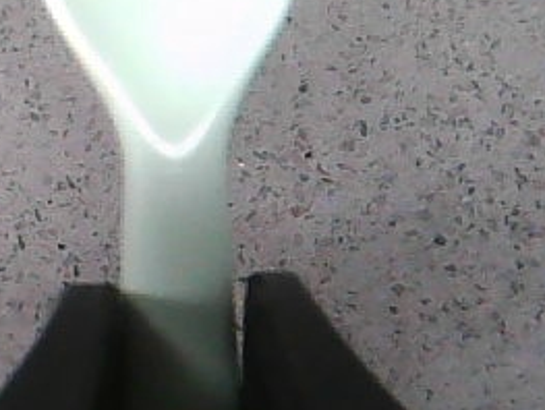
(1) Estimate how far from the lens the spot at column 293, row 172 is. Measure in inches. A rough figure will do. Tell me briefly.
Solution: In camera coordinates, the spot at column 293, row 172 has a depth of 11 inches.
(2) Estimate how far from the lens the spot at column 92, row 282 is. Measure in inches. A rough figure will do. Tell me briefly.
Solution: In camera coordinates, the spot at column 92, row 282 has a depth of 11 inches.
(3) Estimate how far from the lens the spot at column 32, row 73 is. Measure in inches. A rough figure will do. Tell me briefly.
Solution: In camera coordinates, the spot at column 32, row 73 has a depth of 11 inches.
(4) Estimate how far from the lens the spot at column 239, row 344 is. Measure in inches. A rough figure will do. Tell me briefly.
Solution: In camera coordinates, the spot at column 239, row 344 has a depth of 4 inches.
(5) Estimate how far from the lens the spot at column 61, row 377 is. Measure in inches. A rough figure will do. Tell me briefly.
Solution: In camera coordinates, the spot at column 61, row 377 has a depth of 4 inches.
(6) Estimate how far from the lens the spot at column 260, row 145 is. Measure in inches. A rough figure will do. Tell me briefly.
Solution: In camera coordinates, the spot at column 260, row 145 has a depth of 11 inches.
